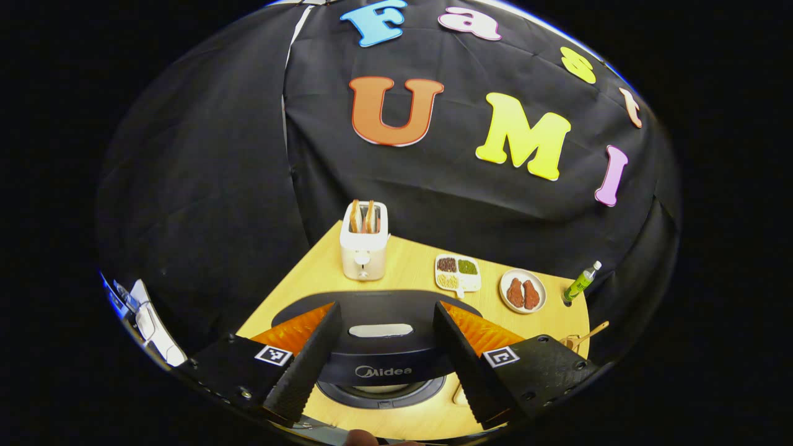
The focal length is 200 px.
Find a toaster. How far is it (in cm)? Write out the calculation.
Pixel: (365, 247)
Opposite edges: (339, 240), (388, 240)
Apparent size = 388 − 339 = 49 px
Physical size ≈ 11.7 cm
Distance = focal length × physical size / apparent size = 200 × 11.7 / 49 = 47.8 cm
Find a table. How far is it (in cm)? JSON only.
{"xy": [414, 266], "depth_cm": 62.4}
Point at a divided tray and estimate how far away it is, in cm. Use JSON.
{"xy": [458, 273], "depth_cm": 60.1}
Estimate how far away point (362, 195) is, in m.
0.79
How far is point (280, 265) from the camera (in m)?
0.89
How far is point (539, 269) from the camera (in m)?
0.77
